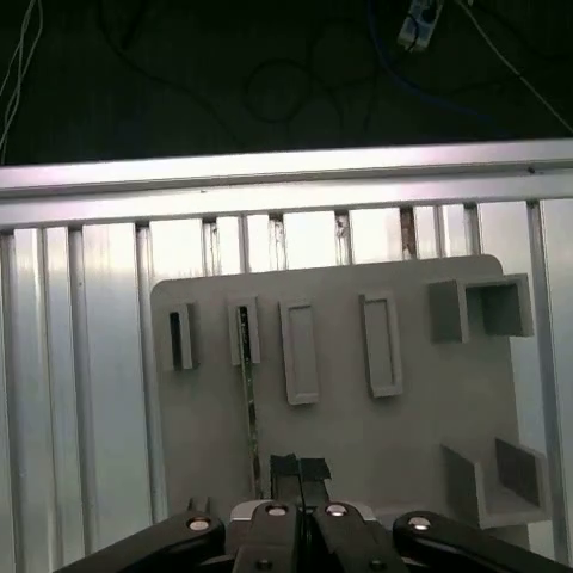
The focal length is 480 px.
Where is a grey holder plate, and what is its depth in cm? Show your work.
Position in the image: (382, 361)
Endpoints: (163, 417), (513, 389)
Size in the image = sqrt((513 - 163)^2 + (417 - 389)^2) = 351 px
Actual size: about 20.5 cm
Distance from the camera = focal length * actual size / size in the image = 480 * 20.5 / 351 = 28.0 cm
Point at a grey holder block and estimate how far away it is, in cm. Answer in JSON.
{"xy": [494, 305], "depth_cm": 26.6}
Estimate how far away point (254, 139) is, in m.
1.123
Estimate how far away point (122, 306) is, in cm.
27.9
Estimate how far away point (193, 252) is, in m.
0.282
